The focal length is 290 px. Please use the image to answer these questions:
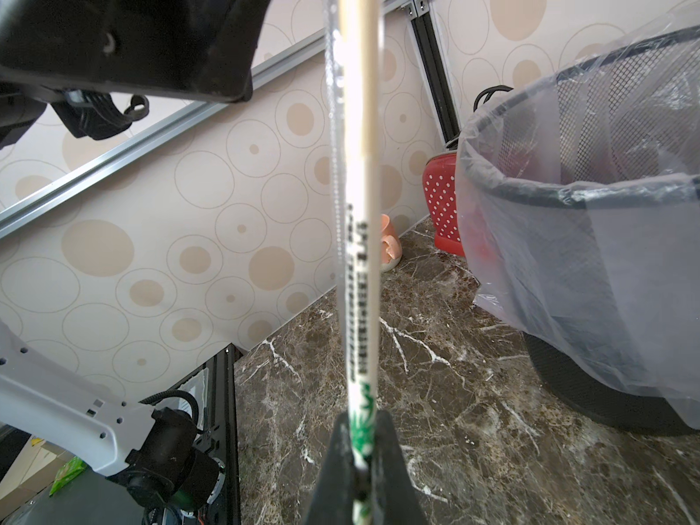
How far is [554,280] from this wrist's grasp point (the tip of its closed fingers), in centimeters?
17.4

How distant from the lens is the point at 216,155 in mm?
589

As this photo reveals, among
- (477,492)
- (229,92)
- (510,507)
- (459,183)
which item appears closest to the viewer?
(229,92)

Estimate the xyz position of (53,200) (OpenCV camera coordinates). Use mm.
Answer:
(-484, -96, 505)

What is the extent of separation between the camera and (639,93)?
0.852 ft

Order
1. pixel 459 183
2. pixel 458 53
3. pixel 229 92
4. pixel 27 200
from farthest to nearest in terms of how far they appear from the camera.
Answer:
pixel 458 53 > pixel 27 200 > pixel 459 183 > pixel 229 92

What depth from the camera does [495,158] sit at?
28.3 centimetres

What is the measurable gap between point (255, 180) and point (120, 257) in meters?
0.292

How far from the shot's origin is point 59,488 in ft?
2.055

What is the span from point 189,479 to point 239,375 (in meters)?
0.229

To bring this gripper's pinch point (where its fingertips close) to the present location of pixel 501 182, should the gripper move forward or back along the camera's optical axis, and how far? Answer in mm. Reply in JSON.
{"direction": "forward", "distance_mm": 91}

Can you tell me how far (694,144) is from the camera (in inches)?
9.65

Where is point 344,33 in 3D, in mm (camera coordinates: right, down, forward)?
(-1, -35, 49)

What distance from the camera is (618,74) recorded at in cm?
26.2

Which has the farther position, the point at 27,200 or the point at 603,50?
the point at 27,200

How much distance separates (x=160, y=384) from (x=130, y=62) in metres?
0.790

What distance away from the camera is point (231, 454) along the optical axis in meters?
0.487

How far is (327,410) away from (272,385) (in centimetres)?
14.7

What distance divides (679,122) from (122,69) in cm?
40.2

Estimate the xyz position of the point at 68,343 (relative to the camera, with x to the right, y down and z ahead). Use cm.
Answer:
(-55.6, 14.9, 60.9)

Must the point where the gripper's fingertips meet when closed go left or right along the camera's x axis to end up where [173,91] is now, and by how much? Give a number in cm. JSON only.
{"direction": "left", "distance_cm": 6.4}

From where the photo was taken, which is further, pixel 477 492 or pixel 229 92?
pixel 477 492

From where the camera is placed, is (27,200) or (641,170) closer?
(641,170)

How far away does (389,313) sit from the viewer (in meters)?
0.548

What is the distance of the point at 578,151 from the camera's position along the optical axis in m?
0.308

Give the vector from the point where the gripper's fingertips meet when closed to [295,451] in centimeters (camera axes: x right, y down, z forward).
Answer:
(-8.3, 20.8, 34.1)

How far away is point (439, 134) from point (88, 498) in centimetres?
103.2
